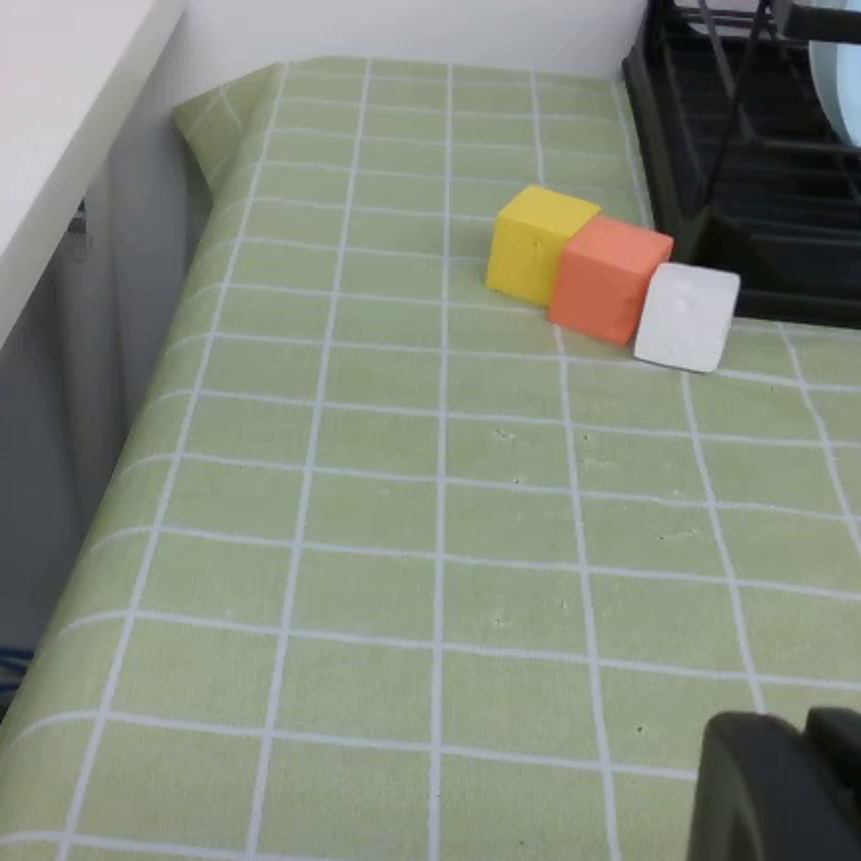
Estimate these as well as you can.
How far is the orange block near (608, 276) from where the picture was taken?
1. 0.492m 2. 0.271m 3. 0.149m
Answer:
1. 0.492m
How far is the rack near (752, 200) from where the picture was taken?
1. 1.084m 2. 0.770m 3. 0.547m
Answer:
3. 0.547m
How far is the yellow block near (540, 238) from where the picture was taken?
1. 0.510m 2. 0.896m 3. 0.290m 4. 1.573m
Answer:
1. 0.510m
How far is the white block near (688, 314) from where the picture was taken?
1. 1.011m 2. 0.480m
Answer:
2. 0.480m
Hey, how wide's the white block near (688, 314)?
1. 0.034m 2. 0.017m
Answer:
1. 0.034m
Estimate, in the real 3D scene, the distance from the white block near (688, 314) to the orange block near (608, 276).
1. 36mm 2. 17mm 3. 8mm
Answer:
1. 36mm
